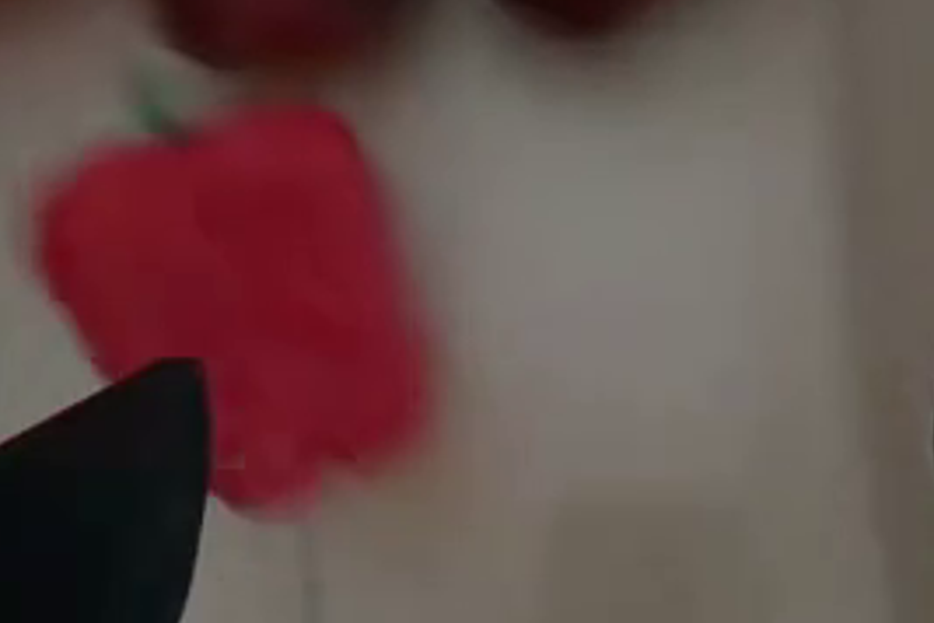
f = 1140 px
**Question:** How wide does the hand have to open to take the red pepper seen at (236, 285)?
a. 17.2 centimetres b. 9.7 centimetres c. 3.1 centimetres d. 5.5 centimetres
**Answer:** d. 5.5 centimetres

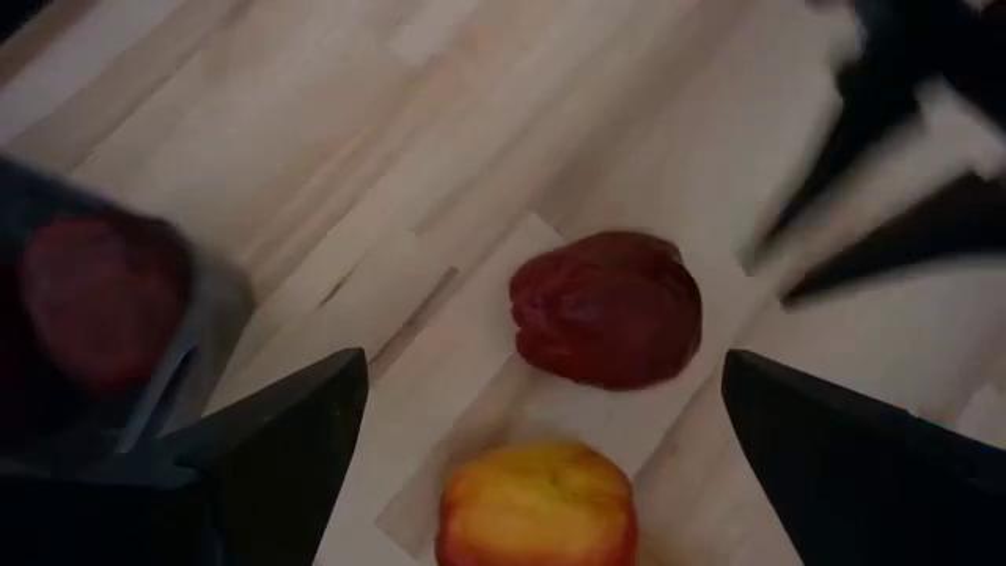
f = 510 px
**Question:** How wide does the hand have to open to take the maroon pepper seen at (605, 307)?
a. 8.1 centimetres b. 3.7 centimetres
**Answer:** a. 8.1 centimetres

